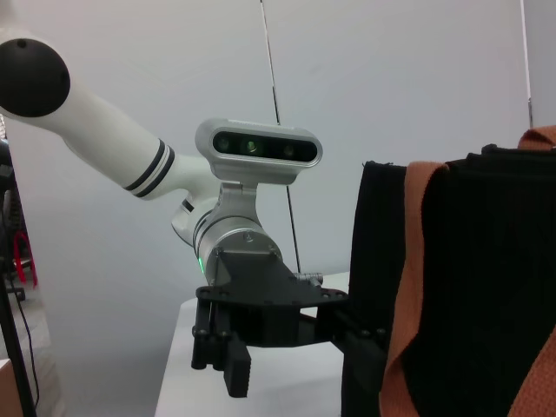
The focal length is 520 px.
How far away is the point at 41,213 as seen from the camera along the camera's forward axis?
2.642ft

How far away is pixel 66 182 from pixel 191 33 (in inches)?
11.57

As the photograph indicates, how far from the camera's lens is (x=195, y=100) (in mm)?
812

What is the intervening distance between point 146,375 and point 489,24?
31.07 inches

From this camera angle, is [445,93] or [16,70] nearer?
[16,70]

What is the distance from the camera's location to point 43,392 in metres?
1.957

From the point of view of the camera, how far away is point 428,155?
0.864m

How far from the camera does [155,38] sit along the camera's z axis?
0.792m

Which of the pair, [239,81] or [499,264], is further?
[239,81]

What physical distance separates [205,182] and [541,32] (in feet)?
2.037

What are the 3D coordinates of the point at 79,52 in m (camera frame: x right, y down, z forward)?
(-0.300, -0.231, 0.781)

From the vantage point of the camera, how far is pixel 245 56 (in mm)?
812

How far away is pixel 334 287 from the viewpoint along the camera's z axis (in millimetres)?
770

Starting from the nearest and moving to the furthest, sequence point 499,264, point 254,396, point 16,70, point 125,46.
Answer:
point 499,264
point 16,70
point 254,396
point 125,46

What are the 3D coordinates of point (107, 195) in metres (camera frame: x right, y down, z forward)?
(-0.272, -0.023, 0.814)

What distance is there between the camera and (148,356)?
854 millimetres

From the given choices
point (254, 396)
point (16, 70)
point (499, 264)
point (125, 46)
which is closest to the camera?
point (499, 264)

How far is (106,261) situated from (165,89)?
0.284 metres

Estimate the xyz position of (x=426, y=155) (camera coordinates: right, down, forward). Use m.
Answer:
(0.233, -0.088, 0.864)

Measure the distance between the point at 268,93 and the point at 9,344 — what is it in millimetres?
1387

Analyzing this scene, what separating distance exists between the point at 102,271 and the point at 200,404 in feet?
1.366

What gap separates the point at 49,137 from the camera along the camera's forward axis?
0.793 m

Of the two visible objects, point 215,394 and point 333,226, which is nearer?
point 215,394
